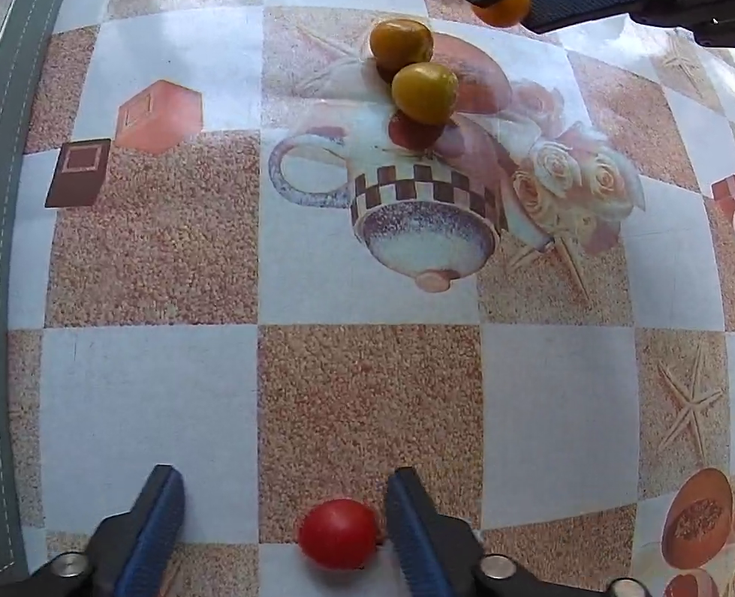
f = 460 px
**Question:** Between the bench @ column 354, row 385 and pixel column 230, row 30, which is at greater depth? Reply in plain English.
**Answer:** Pixel column 230, row 30, by depth.

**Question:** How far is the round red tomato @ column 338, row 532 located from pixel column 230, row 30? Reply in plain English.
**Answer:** My estimate is 0.172 m.

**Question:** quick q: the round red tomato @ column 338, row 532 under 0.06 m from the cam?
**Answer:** no

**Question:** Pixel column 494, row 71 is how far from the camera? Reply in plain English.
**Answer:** It's 0.166 m away.

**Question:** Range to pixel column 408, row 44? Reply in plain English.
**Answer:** Depth: 0.141 m.

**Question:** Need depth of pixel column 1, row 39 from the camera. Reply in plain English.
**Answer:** Approximately 0.097 m.

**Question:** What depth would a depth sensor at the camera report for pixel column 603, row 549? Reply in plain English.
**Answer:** Roughly 0.130 m.

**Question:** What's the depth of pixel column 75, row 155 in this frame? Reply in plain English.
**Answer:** Its depth is about 0.128 m.

